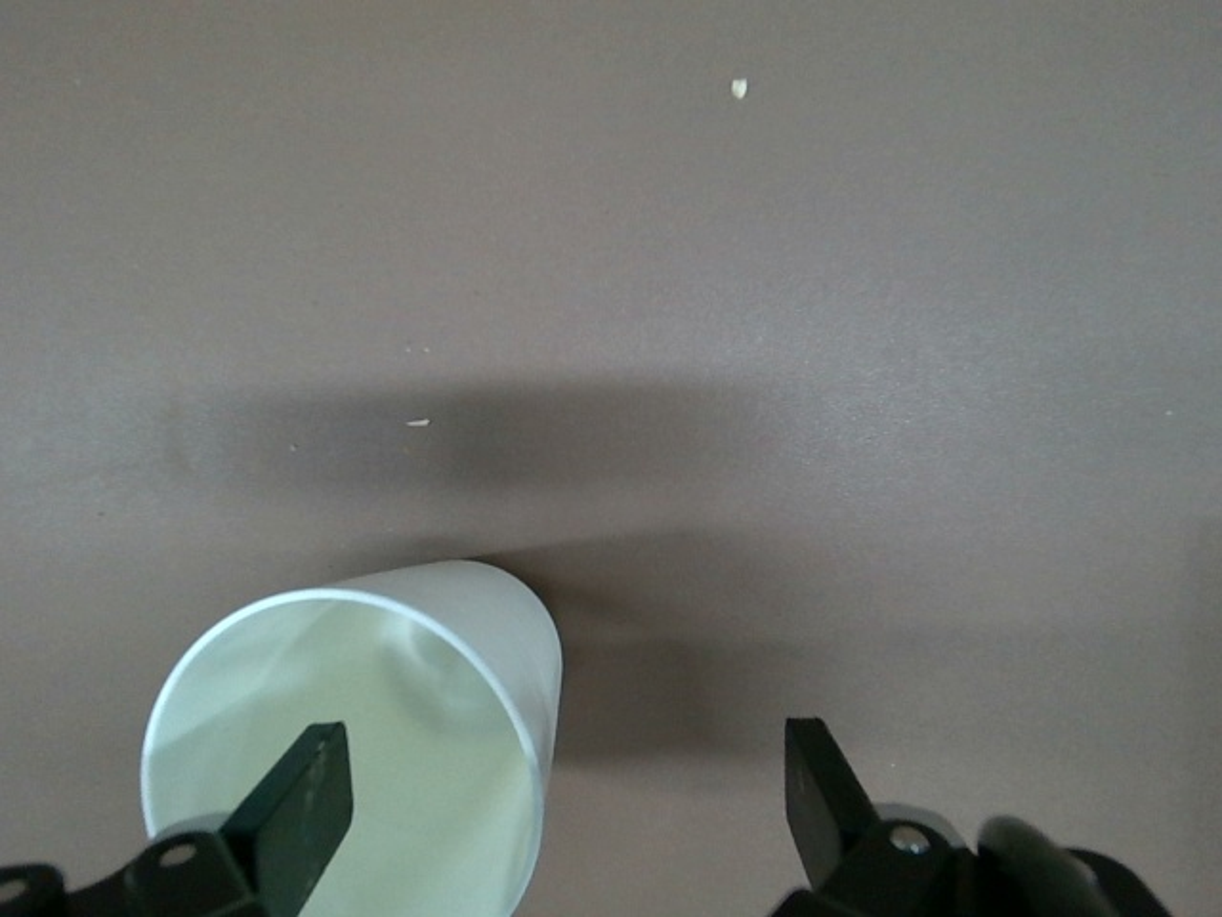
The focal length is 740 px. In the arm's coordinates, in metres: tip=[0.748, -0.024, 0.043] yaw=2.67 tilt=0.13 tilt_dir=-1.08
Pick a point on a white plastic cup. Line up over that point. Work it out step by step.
White plastic cup: at (434, 658)
Going straight down, the gripper lands at: (566, 730)
Offset right in the image ≈ -0.047 m
Offset up in the image ≈ 0.001 m
Image right, in the arm's axes = (cos(yaw), sin(yaw)) = (cos(2.67), sin(2.67)) = (-0.891, 0.454)
Image up, in the arm's axes = (-sin(yaw), cos(yaw)) = (-0.454, -0.891)
Move = offset right · image right + offset up · image up = -0.047 · (-0.891, 0.454) + 0.001 · (-0.454, -0.891) = (0.041, -0.022) m
Goal = tip + move = (0.748, -0.024) + (0.041, -0.022) = (0.789, -0.046) m
Length of the move = √(0.041² + (-0.022)²) = 0.047 m
Lined up already (within 0.02 m)? 0.047 ≥ 0.02, so no
